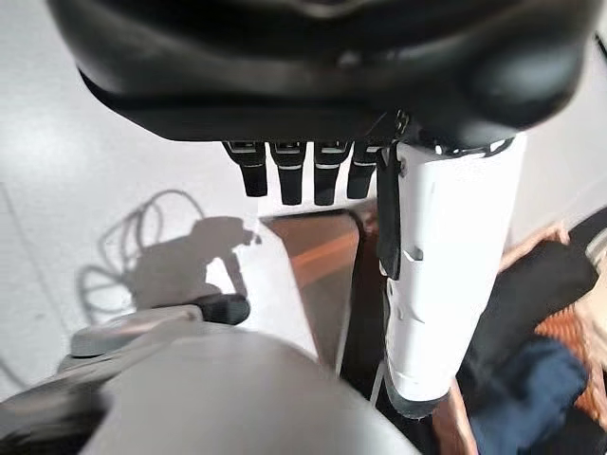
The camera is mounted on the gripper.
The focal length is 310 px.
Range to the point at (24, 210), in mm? 510
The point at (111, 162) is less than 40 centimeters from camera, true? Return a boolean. false
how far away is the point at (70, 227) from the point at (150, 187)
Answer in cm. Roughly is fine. 14
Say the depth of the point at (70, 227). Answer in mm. 530
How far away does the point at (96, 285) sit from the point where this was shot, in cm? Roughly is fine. 53
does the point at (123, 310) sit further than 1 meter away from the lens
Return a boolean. false
